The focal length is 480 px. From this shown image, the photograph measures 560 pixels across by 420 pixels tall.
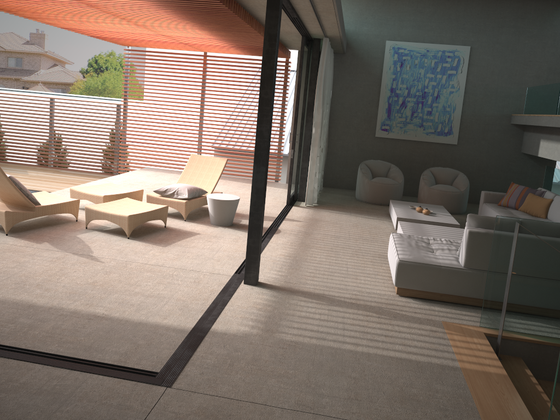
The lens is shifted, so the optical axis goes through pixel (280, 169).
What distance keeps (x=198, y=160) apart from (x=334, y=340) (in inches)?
189

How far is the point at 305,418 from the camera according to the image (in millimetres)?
2714

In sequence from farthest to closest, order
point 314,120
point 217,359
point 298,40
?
point 298,40 → point 314,120 → point 217,359

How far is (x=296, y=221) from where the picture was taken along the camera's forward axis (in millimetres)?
7336

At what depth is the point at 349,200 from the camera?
9.43m

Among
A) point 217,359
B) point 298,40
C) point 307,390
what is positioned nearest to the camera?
point 307,390

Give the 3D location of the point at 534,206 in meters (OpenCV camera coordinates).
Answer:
(3.91, 0.58, 7.43)

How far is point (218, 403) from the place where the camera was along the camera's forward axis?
9.12 ft

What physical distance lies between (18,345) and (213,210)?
11.9 feet

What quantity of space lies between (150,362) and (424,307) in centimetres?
255

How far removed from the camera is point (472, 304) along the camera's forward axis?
4578 millimetres

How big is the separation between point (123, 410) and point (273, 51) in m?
3.03

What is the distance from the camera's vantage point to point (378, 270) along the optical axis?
17.7 feet

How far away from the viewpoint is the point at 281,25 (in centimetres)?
755

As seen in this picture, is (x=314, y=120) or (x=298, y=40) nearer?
(x=314, y=120)

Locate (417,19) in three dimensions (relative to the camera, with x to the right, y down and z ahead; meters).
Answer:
(2.89, -3.15, 10.15)

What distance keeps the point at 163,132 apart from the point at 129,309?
1471 centimetres

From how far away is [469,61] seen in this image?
33.1 feet

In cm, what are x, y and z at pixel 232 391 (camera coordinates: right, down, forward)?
(-29, 133, 291)

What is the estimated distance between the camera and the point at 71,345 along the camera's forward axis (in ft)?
10.8

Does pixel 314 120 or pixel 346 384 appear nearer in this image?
pixel 346 384

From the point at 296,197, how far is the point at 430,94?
3810 millimetres
